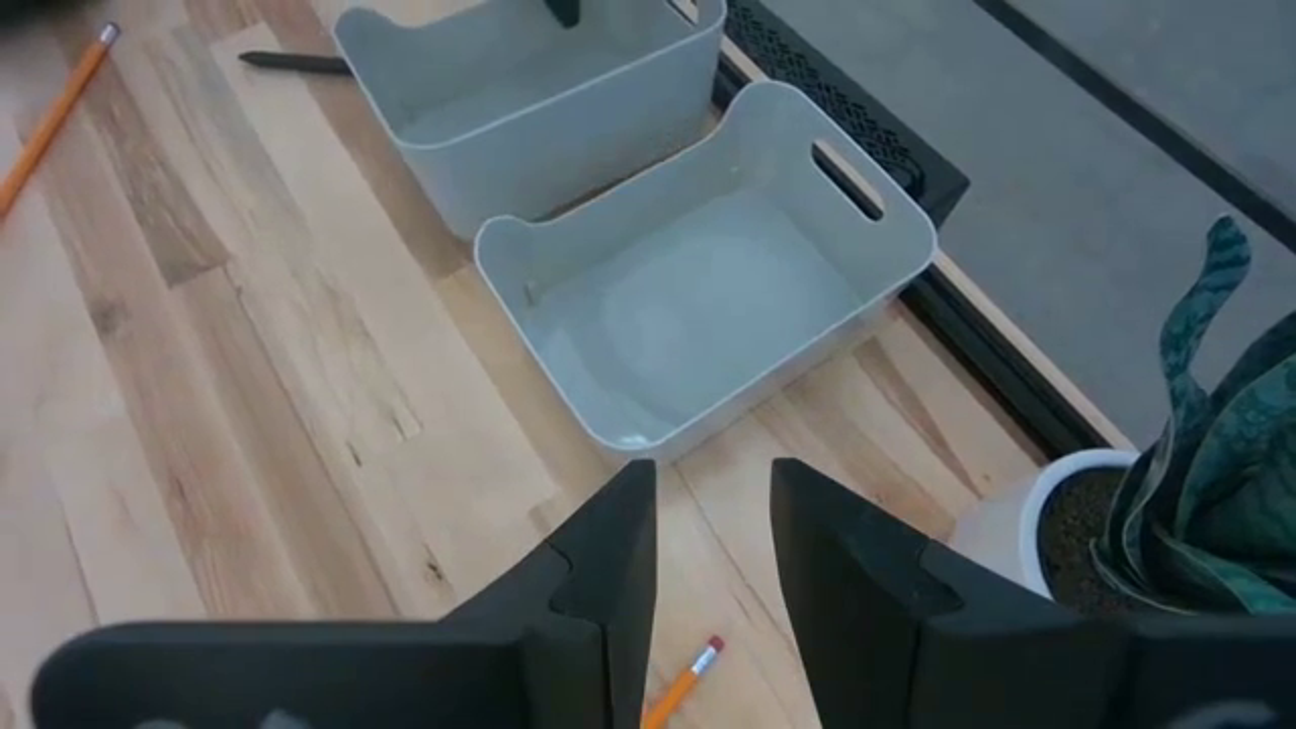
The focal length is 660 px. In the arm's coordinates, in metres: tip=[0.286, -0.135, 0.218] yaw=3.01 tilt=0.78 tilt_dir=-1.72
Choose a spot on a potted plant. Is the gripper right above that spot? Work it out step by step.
Potted plant: at (1155, 529)
Spot straight below the gripper: (658, 599)
Offset right in the picture: about 0.160 m
Offset up in the picture: about 0.012 m
Picture right, in the arm's axes = (cos(yaw), sin(yaw)) = (cos(3.01), sin(3.01)) = (-0.991, 0.131)
Picture up, in the arm's axes = (-sin(yaw), cos(yaw)) = (-0.131, -0.991)
Move = offset right * picture right + offset up * picture up = 0.160 * (-0.991, 0.131) + 0.012 * (-0.131, -0.991) = (-0.160, 0.009) m
Goal = tip + move = (0.286, -0.135) + (-0.160, 0.009) = (0.126, -0.126) m
Distance to move = sqrt((-0.160)^2 + 0.009^2) = 0.160 m
Lined up (within 0.02 m)? 0.160 >= 0.02, so no
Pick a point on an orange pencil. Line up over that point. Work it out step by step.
Orange pencil: at (681, 685)
Spot straight below the gripper: (658, 599)
Offset right in the picture: about 0.010 m
Offset up in the picture: about -0.038 m
Picture right, in the arm's axes = (cos(yaw), sin(yaw)) = (cos(3.01), sin(3.01)) = (-0.991, 0.131)
Picture up, in the arm's axes = (-sin(yaw), cos(yaw)) = (-0.131, -0.991)
Move = offset right * picture right + offset up * picture up = 0.010 * (-0.991, 0.131) + (-0.038) * (-0.131, -0.991) = (-0.005, 0.039) m
Goal = tip + move = (0.286, -0.135) + (-0.005, 0.039) = (0.281, -0.096) m
Distance to move = sqrt((-0.005)^2 + 0.039^2) = 0.039 m
Lined up before moving (within 0.02 m)? 0.039 >= 0.02, so no
